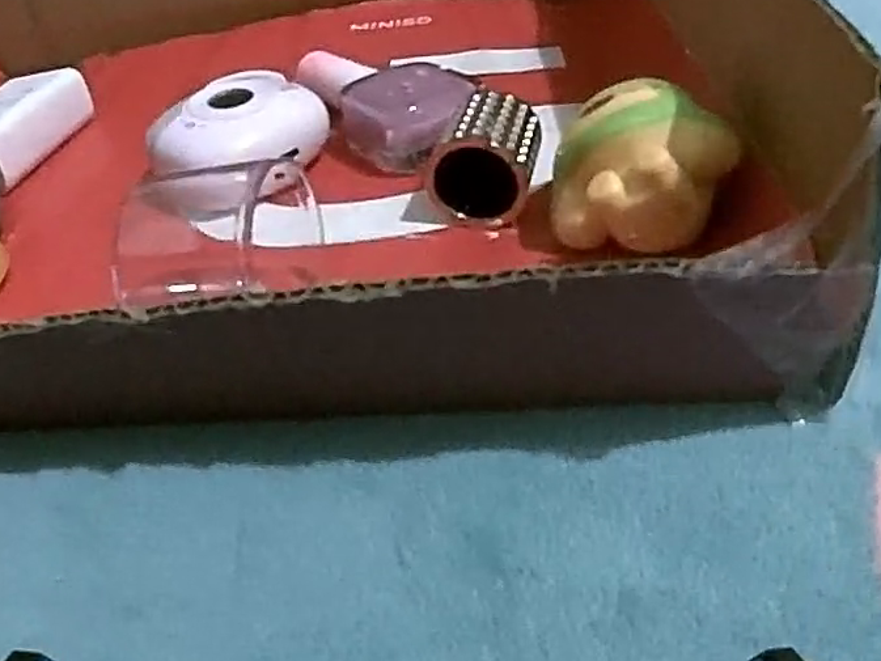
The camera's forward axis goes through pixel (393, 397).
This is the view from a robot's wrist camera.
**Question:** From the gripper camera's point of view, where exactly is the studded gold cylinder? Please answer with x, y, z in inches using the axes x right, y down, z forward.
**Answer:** [0.8, -2.5, 7.6]

